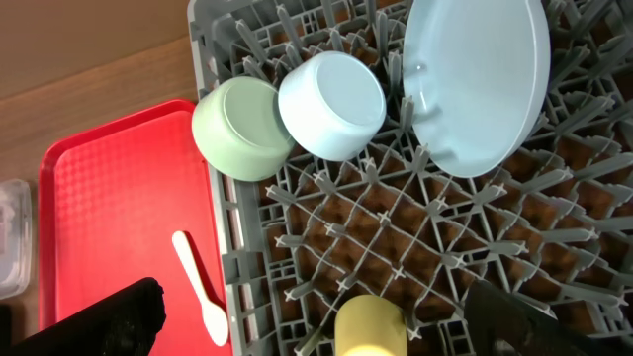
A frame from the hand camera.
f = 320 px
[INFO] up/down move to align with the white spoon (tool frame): 252 millimetres down.
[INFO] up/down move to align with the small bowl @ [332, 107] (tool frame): 5 millimetres up.
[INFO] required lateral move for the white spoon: Left.
